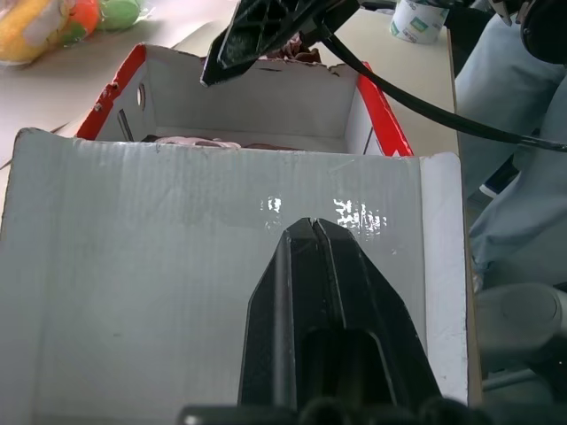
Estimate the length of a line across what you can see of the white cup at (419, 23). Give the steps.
Actual span ≈ 7.5 cm
Endpoints: (393, 17), (440, 28)
Apparent span = √((440 − 393)² + (28 − 17)²) = 48 px
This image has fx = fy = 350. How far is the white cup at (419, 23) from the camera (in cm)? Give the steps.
Depth = focal length × actual span ÷ apparent span = 350 × 7.5 ÷ 48 = 54.7 cm
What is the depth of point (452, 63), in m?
0.524
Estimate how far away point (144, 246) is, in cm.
12.2
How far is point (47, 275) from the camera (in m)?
0.119
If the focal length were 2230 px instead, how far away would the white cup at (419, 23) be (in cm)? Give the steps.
Depth = focal length × actual span ÷ apparent span = 2230 × 7.5 ÷ 48 = 348.4 cm
